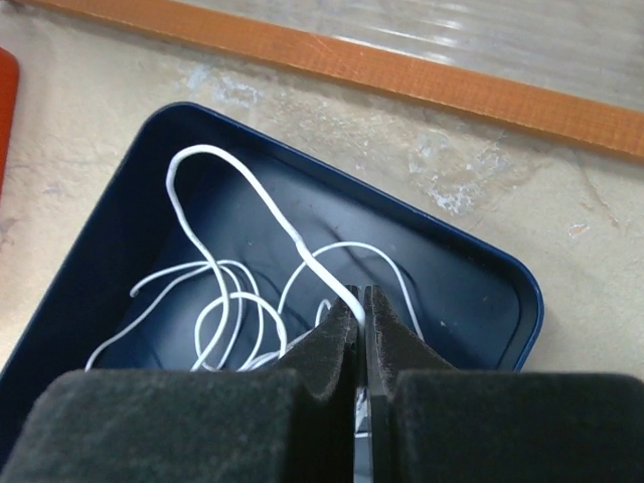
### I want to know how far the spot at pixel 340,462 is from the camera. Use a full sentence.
The camera is separated from the spot at pixel 340,462 by 61 millimetres.

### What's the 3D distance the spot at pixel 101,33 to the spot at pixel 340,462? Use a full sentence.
The distance of the spot at pixel 101,33 from the spot at pixel 340,462 is about 315 millimetres.

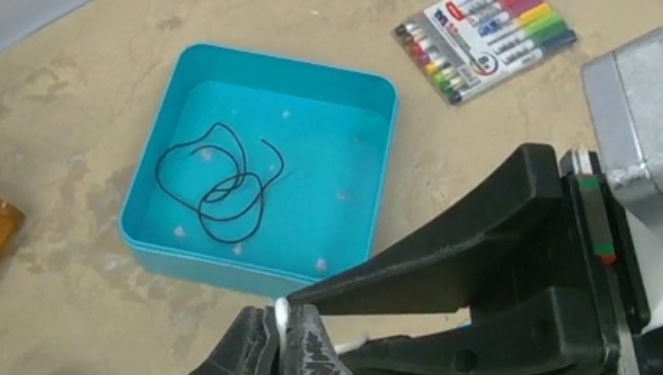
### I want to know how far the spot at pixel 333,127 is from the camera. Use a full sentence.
The camera is separated from the spot at pixel 333,127 by 590 millimetres.

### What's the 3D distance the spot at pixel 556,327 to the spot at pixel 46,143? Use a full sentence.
The distance of the spot at pixel 556,327 from the spot at pixel 46,143 is about 502 millimetres.

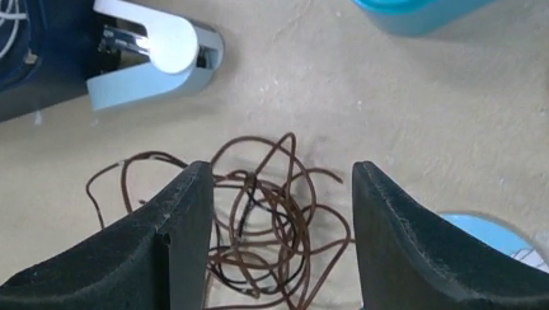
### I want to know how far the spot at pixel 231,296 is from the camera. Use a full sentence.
The camera is separated from the spot at pixel 231,296 by 269 millimetres.

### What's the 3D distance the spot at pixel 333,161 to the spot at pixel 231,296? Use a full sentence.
The distance of the spot at pixel 333,161 from the spot at pixel 231,296 is about 82 millimetres.

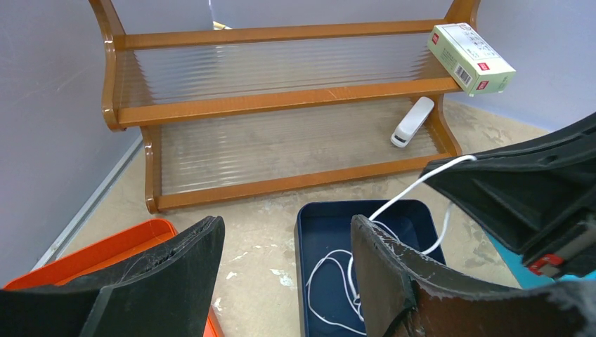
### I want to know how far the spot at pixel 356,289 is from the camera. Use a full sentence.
The camera is separated from the spot at pixel 356,289 by 403 millimetres.

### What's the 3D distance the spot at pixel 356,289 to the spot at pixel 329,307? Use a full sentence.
The distance of the spot at pixel 356,289 from the spot at pixel 329,307 is about 45 millimetres.

